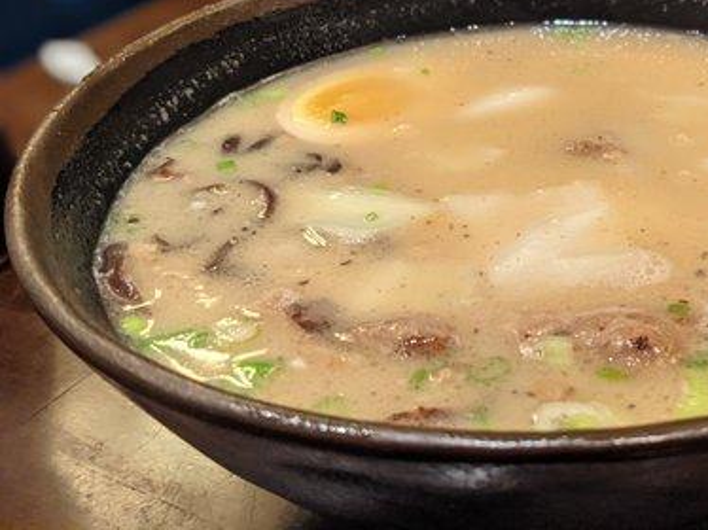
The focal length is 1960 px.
Physically, the egg yolk @ (351, 101) is about 2.9 cm in length.
The distance separating the creamy white broth @ (549, 231) and the egg yolk @ (351, 101) is roughly 8.3 cm.
The camera sees the creamy white broth @ (549, 231) at a depth of 42.6 cm.
